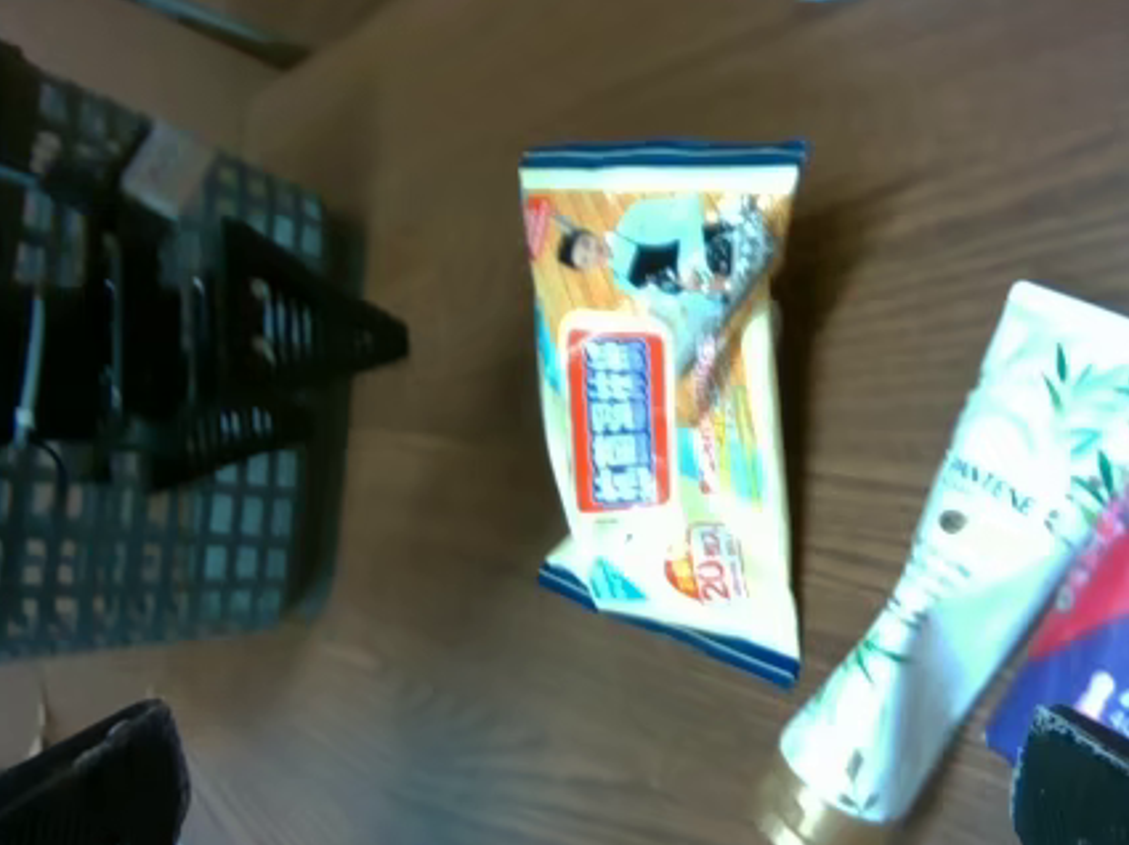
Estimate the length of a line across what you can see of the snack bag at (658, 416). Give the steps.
Real span ≈ 20.9 cm
Edges: (655, 629), (663, 145)
Span in pixels = sqrt((663 - 655)^2 + (629 - 145)^2) = 484 px
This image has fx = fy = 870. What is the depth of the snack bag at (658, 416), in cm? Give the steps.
Depth = focal length * real span / span in pixels = 870 * 20.9 / 484 = 37.6 cm
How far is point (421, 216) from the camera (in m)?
0.648
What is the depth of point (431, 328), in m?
0.617
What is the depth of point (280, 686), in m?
0.725
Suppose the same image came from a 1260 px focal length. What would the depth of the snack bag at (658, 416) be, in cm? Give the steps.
Depth = focal length * real span / span in pixels = 1260 * 20.9 / 484 = 54.4 cm
